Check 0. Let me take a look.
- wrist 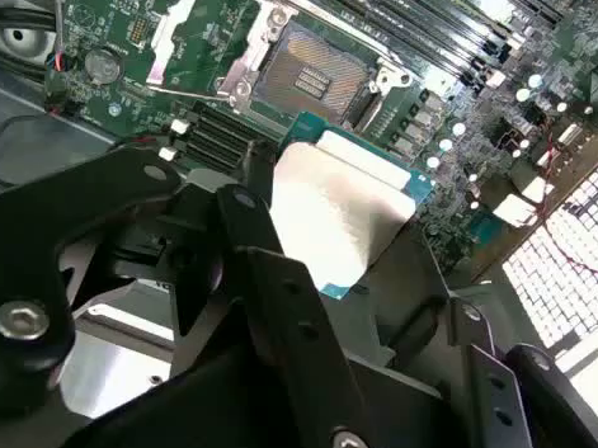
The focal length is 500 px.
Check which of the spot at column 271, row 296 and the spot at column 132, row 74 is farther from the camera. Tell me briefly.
The spot at column 132, row 74 is the more distant one.
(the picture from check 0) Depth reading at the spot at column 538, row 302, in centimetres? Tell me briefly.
The spot at column 538, row 302 sits about 29.3 centimetres away.
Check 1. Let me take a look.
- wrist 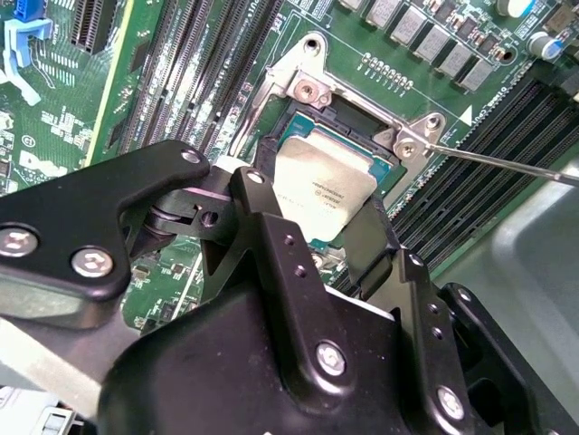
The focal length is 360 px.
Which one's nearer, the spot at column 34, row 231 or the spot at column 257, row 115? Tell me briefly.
The spot at column 34, row 231 is closer.
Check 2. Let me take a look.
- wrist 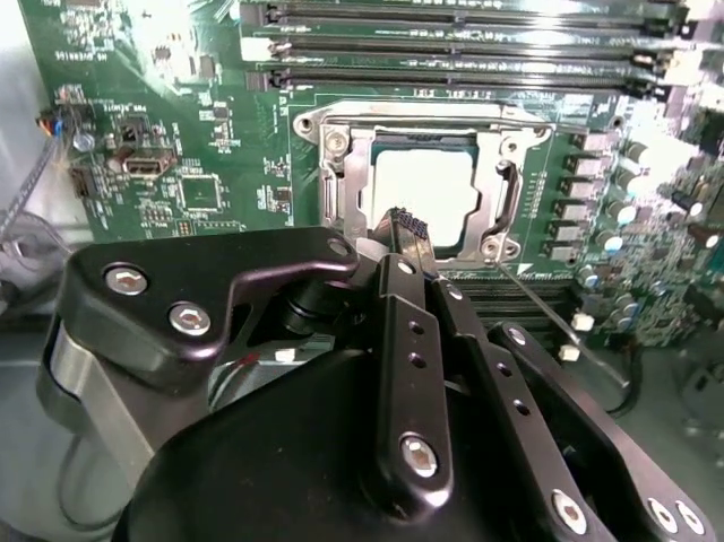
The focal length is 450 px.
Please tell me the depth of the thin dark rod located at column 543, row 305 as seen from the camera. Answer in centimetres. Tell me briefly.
Looks like 21.8 centimetres.
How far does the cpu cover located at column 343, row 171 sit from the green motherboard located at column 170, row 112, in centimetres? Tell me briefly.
About 7.0 centimetres, straight-line.
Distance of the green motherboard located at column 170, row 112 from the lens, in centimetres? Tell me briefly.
17.1 centimetres, roughly.
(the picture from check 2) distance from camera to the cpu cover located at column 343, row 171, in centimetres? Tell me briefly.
18.4 centimetres, roughly.
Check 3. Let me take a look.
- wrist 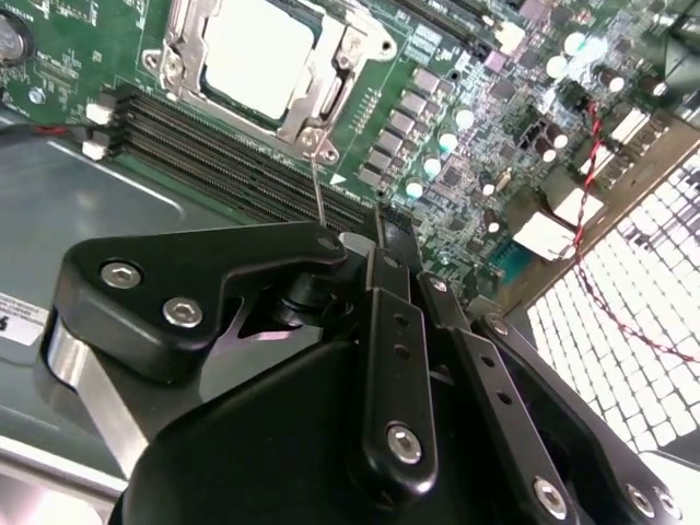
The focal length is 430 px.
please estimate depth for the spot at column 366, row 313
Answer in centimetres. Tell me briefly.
It's about 9.5 centimetres away.
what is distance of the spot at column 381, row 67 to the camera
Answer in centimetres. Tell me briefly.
Approximately 18.9 centimetres.
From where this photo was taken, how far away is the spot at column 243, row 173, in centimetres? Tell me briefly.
It's 22.7 centimetres away.
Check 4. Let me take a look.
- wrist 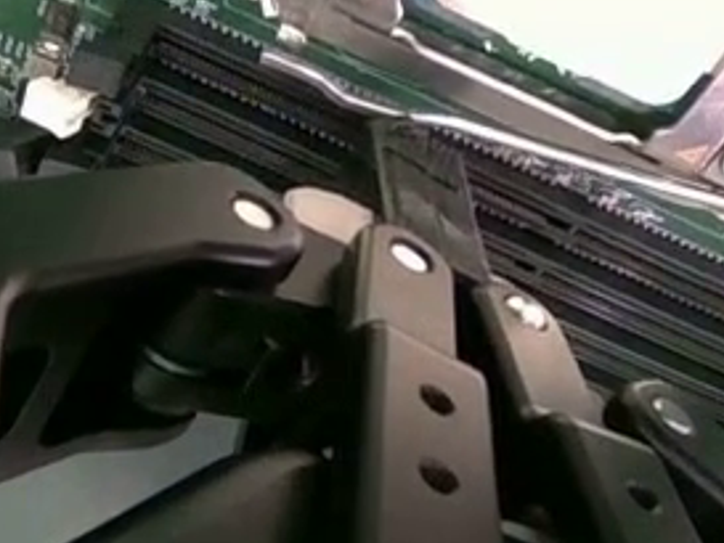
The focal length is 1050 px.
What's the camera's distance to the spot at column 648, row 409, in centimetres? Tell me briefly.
Close to 11.9 centimetres.
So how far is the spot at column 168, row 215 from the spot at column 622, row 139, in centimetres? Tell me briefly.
About 7.7 centimetres.
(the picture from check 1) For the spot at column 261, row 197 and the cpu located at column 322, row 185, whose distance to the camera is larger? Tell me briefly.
That would be the cpu located at column 322, row 185.
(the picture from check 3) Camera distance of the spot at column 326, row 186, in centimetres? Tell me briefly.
Close to 22.6 centimetres.
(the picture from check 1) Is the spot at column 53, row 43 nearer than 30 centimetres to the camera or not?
Yes
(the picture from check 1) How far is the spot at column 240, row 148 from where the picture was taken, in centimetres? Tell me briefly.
It's roughly 14.5 centimetres from the lens.
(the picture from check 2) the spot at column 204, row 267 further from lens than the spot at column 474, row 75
No
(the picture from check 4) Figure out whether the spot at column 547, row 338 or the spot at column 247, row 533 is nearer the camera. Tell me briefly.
The spot at column 247, row 533 is nearer.
